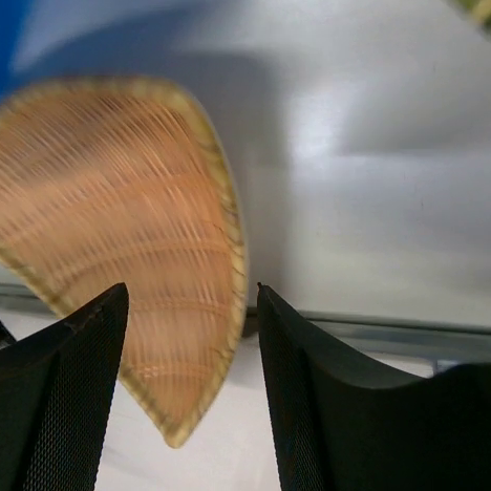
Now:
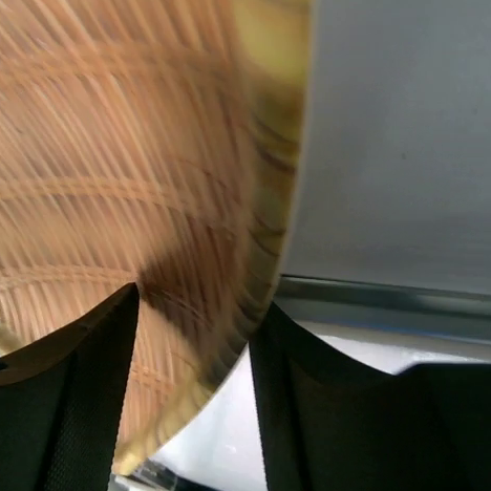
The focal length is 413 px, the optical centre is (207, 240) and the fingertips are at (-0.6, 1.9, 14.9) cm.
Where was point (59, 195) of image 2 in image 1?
[149, 252]
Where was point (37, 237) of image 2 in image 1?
[135, 282]
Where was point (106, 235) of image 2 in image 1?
[173, 275]
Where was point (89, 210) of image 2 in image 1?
[165, 260]
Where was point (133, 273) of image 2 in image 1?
[187, 297]
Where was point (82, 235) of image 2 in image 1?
[161, 277]
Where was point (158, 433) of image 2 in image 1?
[199, 408]
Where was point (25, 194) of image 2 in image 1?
[131, 253]
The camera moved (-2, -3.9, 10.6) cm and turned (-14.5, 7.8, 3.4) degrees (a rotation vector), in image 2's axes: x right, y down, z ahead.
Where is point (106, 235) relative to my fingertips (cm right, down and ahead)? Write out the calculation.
Same point in image 1: (173, 275)
Lens distortion: small
Corrected for the turn = (173, 275) rotated by (14.5, -7.8, -3.4) degrees = (114, 173)
Shift in y = 173 - 235 = -62 px
Pixels from centre = 173 - 240 = -67 px
Depth = (focal length * move down - pixels from centre * move ahead) / shift = (413 * (-3.9) - (-67) * 10.6) / (-62) = (-1610.7 - (-710.2)) / (-62) = -900.5 / (-62) = 14.5 cm
Right of the camera = (x - centre x) * depth / focal length = (106 - 207) * 14.5 / 413 = -3.5 cm
Down from the camera = (y - centre y) * depth / focal length = (235 - 240) * 14.5 / 413 = -0.2 cm
From the fingertips = (right, down, depth) - fingertips = (-3.5, -0.2, 14.5) - (-0.6, 1.9, 14.9) = (-2.9, -2.1, -0.4) cm
Between the fingers? maybe
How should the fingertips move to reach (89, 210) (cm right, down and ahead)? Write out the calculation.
Same point in image 1: (165, 260)
Lens distortion: small
Corrected for the turn = (165, 260) rotated by (14.5, -7.8, -3.4) degrees = (103, 158)
Shift in y = 158 - 210 = -52 px
Pixels from centre = 158 - 240 = -82 px
Depth = (focal length * move down - pixels from centre * move ahead) / shift = (413 * (-3.9) - (-82) * 10.6) / (-52) = (-1610.7 - (-869.2)) / (-52) = -741.5 / (-52) = 14.3 cm
Right of the camera = (x - centre x) * depth / focal length = (89 - 207) * 14.3 / 413 = -4.1 cm
Down from the camera = (y - centre y) * depth / focal length = (210 - 240) * 14.3 / 413 = -1.0 cm
From the fingertips = (right, down, depth) - fingertips = (-4.1, -1.0, 14.3) - (-0.6, 1.9, 14.9) = (-3.5, -2.9, -0.6) cm
Between the fingers? no
